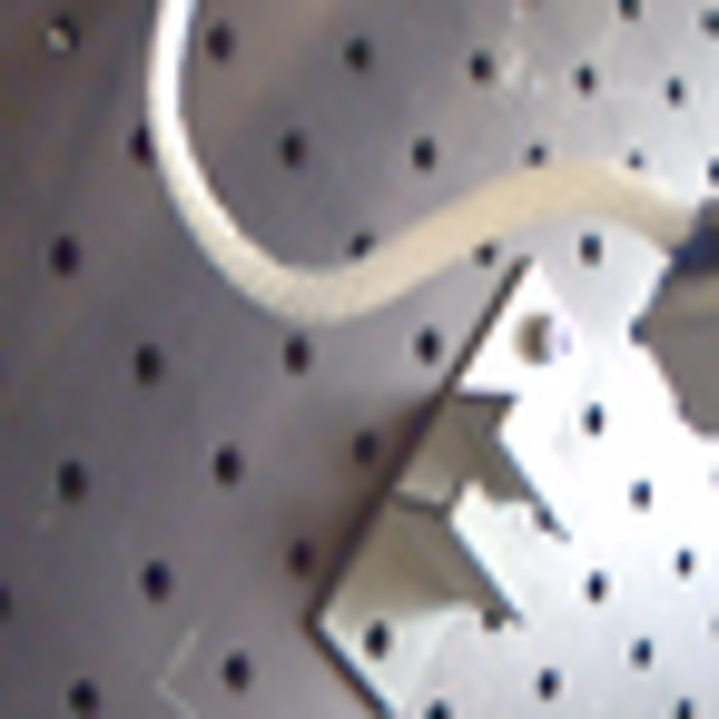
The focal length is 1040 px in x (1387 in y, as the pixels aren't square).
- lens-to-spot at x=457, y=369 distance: 25.6 cm
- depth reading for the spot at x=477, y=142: 25.7 cm
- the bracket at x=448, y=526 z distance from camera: 22.5 cm
